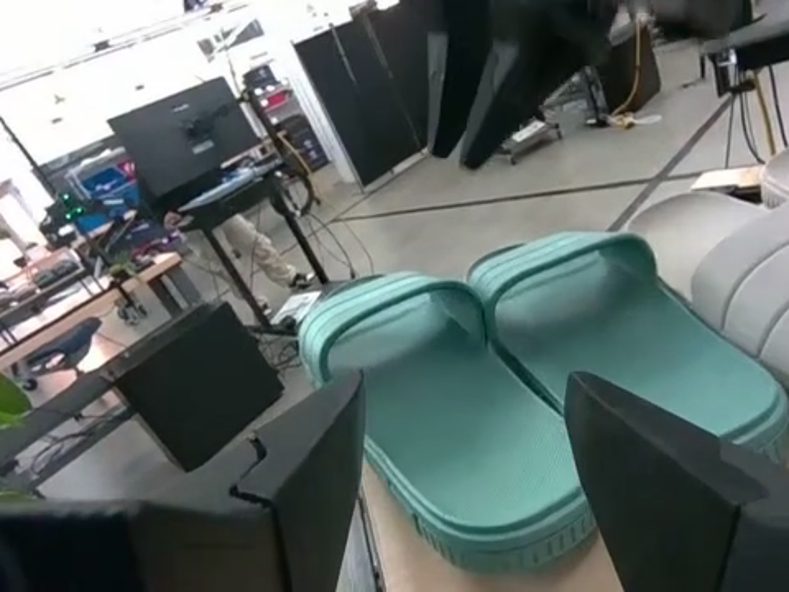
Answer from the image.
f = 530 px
Q: Distance, please: fingertips to the teal slide at (467, 436).
A: Around 14.7 cm.
